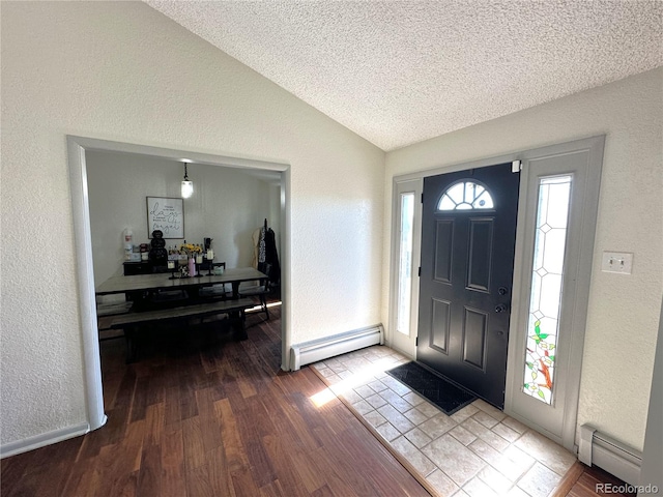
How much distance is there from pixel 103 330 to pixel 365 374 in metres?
3.27

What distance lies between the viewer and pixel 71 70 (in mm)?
1725

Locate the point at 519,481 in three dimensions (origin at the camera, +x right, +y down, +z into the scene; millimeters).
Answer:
(1090, 1354, 1596)

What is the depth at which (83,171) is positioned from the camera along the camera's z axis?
5.99ft

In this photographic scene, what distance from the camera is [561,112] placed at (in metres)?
1.78

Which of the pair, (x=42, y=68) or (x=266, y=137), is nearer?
(x=42, y=68)

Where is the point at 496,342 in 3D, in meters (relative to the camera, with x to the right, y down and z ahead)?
(1.32, 0.75, 2.19)

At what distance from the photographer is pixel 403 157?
9.61 feet

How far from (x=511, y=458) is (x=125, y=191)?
19.2ft

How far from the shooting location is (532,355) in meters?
2.02

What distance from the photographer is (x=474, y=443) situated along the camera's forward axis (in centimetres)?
186

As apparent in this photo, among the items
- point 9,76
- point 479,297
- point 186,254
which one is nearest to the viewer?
point 9,76

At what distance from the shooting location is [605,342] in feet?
5.44

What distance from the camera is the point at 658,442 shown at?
0.72 m

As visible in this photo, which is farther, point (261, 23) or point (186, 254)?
point (186, 254)

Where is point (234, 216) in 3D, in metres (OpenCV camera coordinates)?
(-1.97, -0.64, 5.59)

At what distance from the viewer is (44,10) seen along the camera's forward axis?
1.65m

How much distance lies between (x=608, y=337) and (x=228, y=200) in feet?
18.2

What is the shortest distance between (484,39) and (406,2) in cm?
48

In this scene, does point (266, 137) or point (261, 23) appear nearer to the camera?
point (261, 23)

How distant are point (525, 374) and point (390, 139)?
2.35 m

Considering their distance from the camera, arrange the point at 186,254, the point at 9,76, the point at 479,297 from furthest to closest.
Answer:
the point at 186,254, the point at 479,297, the point at 9,76

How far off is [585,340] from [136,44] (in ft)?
11.7
